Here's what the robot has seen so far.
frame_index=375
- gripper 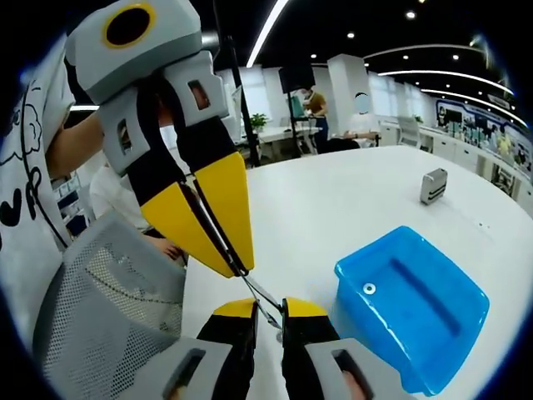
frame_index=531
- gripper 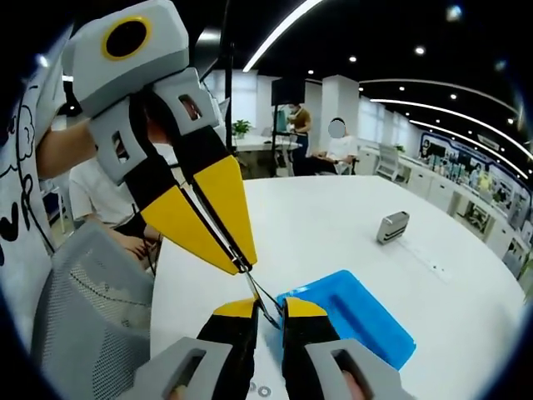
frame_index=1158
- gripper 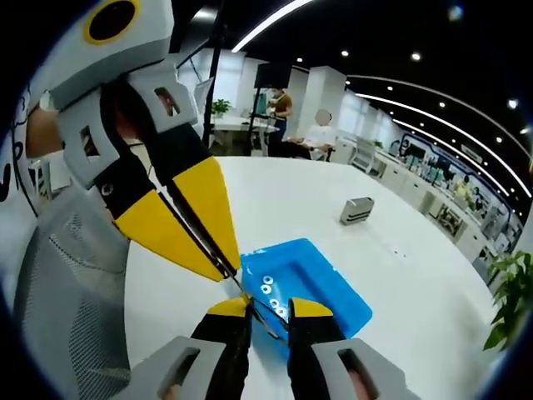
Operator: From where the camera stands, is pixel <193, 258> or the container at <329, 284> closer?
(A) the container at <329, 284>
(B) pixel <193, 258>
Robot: B
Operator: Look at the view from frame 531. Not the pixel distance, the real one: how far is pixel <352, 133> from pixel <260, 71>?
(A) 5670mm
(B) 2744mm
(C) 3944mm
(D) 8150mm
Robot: B
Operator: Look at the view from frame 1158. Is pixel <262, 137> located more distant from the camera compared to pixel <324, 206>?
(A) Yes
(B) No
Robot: A
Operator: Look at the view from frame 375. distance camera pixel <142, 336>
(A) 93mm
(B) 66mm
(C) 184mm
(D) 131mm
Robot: D
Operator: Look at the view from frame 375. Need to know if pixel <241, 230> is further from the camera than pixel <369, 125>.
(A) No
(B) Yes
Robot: A
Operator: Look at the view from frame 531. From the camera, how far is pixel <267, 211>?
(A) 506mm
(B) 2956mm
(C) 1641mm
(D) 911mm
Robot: A
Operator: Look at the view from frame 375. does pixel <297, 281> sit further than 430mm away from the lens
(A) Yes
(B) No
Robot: B
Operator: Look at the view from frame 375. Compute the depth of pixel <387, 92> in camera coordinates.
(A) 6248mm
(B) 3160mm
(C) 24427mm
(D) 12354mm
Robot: B
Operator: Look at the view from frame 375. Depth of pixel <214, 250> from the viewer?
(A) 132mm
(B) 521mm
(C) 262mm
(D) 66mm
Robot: D
